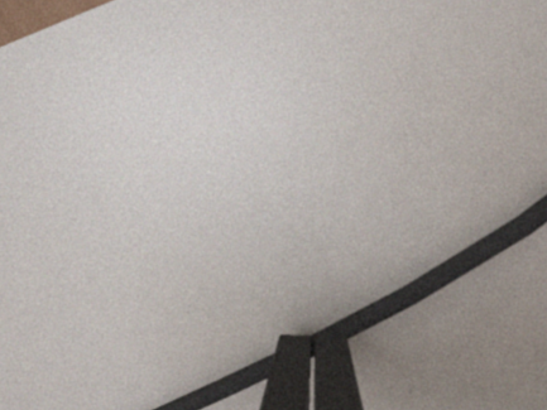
Q: When you look at this photo, can you tell me which of the two, the surface at (317, 22) or the surface at (82, 284), is positioned farther away from the camera that took it?
A: The surface at (82, 284)
Q: What is the direct line distance between the surface at (374, 370) and the surface at (440, 1)?
A: 4.3 in
Q: Could you estimate how far the surface at (99, 88) is from the camera?
A: 5.7 in
Q: distance camera the surface at (326, 215)
A: 5.6 in
Q: Estimate how far from the lens the surface at (341, 278) is.
A: 5.7 in
Q: Answer this for the image: the surface at (374, 370) closer to the camera than the surface at (440, 1)?
A: No
Q: Can you measure the surface at (341, 278) to the surface at (99, 88)?
A: 3.5 in
